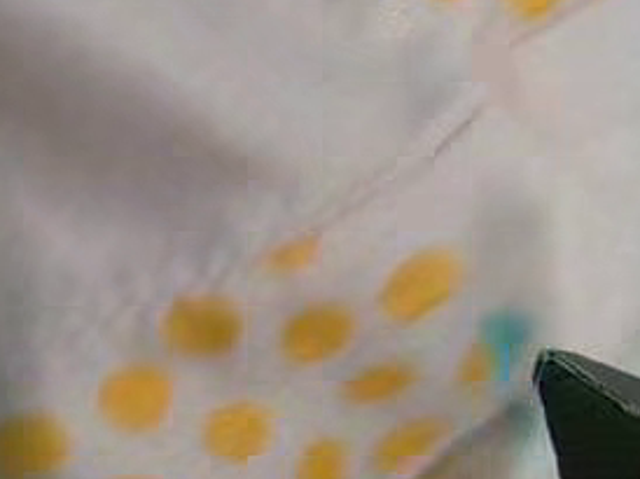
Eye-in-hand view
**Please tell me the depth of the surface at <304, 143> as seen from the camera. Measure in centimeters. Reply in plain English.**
The distance between the lens and the surface at <304, 143> is 8.3 centimeters.

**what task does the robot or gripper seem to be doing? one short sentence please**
it seems to be handling a piece of cloth.

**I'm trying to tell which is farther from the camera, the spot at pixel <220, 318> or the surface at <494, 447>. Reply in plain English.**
From the camera's viewpoint, the farther of the spot at pixel <220, 318> and the surface at <494, 447> is the surface at <494, 447>.

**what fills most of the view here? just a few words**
pale cloth, partly spotted

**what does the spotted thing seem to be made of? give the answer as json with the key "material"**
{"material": "fabric"}

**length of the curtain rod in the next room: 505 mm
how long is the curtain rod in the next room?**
505 mm

